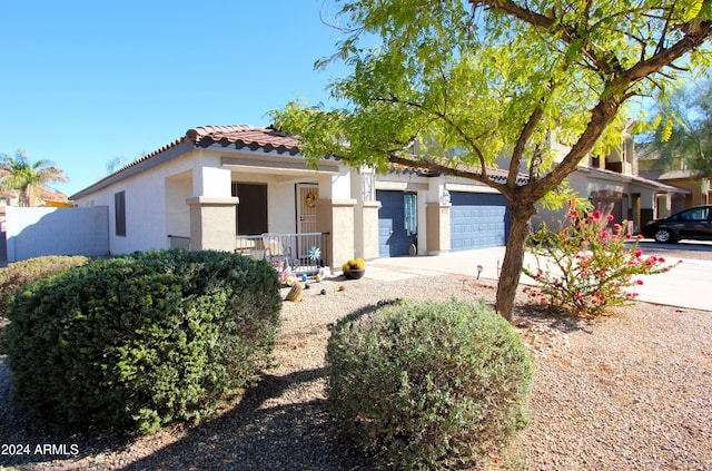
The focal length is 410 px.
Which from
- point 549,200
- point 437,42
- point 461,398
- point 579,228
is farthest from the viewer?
point 579,228

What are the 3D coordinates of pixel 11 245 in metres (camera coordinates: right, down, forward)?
(-13.44, 0.39, 15.92)

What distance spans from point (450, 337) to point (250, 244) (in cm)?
877

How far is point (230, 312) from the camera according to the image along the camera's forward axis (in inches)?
132

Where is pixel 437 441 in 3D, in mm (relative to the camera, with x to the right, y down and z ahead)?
(490, 1234, 2445)

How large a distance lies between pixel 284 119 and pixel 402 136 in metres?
1.58

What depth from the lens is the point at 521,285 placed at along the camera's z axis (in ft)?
30.1

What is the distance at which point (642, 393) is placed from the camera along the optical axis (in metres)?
3.79

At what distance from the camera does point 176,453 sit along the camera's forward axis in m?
2.90

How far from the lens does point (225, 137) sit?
27.4 ft

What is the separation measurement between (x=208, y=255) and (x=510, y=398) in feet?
9.36

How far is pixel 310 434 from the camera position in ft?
10.0

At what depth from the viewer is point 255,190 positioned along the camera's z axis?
12109 millimetres

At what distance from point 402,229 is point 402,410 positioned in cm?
1291

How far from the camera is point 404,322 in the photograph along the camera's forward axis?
284 centimetres

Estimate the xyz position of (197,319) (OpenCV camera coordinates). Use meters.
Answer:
(-1.22, 0.64, 3.13)

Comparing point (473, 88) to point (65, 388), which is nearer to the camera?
point (65, 388)

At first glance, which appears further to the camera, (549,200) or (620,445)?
(549,200)

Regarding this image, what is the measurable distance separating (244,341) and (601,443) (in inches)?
113

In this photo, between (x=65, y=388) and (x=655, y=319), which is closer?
(x=65, y=388)

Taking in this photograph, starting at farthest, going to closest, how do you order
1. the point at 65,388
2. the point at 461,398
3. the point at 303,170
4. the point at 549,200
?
1. the point at 303,170
2. the point at 549,200
3. the point at 65,388
4. the point at 461,398

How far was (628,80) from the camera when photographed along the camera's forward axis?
3.70 metres

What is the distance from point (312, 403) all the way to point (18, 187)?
39488mm
